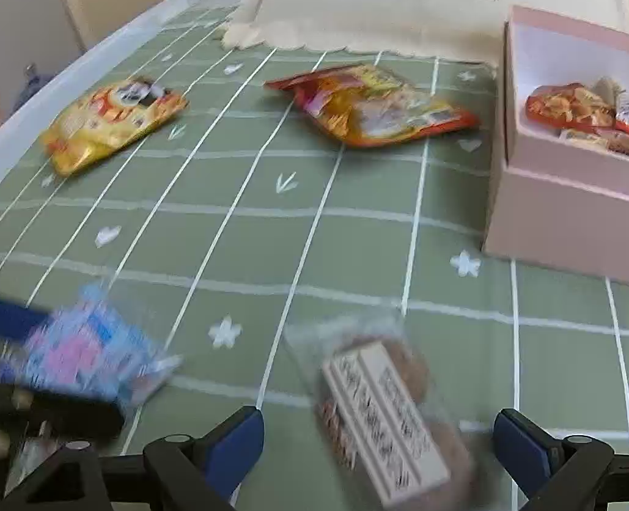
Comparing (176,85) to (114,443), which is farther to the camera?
(176,85)

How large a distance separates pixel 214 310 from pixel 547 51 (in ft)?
0.95

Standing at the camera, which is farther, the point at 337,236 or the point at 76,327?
the point at 337,236

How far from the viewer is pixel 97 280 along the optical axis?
218mm

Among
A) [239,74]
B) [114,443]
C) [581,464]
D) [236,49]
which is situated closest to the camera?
[581,464]

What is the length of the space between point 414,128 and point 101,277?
0.19 metres

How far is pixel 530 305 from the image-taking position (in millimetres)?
178

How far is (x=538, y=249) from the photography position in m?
0.19

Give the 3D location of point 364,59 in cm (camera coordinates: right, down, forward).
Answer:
(3.7, -16.5, 35.5)

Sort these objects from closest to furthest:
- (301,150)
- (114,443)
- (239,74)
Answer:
(114,443)
(301,150)
(239,74)

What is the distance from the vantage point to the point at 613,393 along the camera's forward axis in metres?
0.14

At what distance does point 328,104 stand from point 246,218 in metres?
0.10

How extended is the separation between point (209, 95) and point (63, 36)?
83.93 inches

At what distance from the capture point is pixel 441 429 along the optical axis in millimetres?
147

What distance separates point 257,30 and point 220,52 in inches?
1.83

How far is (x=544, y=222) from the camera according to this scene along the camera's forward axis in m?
0.17

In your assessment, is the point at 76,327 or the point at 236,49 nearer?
the point at 76,327

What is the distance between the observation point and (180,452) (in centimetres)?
8.2

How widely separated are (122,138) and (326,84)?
14.4 centimetres

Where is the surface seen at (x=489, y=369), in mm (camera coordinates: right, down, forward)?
(67, 43, 160)

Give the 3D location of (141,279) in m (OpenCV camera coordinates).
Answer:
(-0.086, 0.010, 0.215)

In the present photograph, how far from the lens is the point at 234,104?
324 mm

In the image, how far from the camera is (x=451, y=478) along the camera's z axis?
134mm
